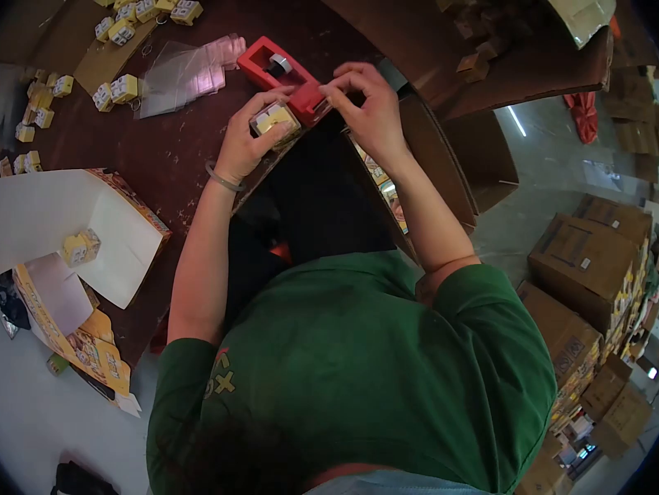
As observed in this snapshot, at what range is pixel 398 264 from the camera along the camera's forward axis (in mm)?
477

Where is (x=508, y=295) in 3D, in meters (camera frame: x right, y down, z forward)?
(0.210, 0.057, 0.240)

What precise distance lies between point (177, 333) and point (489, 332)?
0.369 m

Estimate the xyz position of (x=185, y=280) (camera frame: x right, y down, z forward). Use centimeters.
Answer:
(-19.4, 4.6, 30.1)

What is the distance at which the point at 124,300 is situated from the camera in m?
0.371

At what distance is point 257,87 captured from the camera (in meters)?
0.333

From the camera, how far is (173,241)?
399 mm

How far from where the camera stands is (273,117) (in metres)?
0.287

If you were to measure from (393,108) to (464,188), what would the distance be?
1.529 ft

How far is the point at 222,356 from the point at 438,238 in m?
0.307

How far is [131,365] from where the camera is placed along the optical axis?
1.525 feet

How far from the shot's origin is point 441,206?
31.9cm

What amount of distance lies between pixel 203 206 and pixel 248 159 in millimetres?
89

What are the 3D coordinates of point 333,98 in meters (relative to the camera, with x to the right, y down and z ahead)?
(0.006, -0.171, 0.255)

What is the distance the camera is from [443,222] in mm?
323

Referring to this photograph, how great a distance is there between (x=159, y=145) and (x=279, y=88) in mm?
240

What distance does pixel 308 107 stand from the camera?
30.0 centimetres
